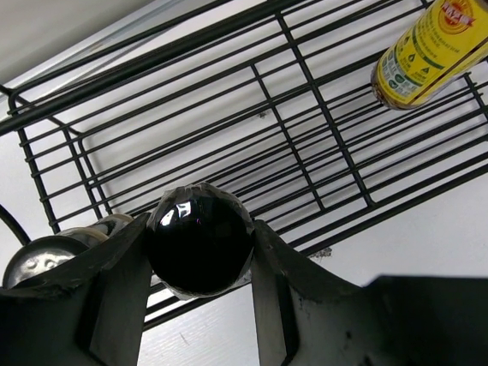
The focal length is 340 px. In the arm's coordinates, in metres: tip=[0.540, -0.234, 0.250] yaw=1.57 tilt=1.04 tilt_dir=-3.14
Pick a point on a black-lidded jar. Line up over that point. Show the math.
Black-lidded jar: at (198, 242)
Going straight down, the gripper lands at: (202, 223)
Error right in the picture ≈ 0.000 m
Error up in the picture ≈ -0.008 m
Picture right, in the arm's axes = (cos(yaw), sin(yaw)) = (cos(1.57), sin(1.57)) = (0.001, 1.000)
Picture up, in the arm's axes = (-sin(yaw), cos(yaw)) = (-1.000, 0.001)
Move = error right × picture right + error up × picture up = 0.000 × (0.001, 1.000) + (-0.008) × (-1.000, 0.001) = (0.008, 0.000) m
Goal = tip + move = (0.540, -0.234) + (0.008, 0.000) = (0.548, -0.234) m
Length of the move = √(0.008² + 0.000²) = 0.008 m
Already lined up (within 0.02 m)? 0.008 < 0.02, so yes
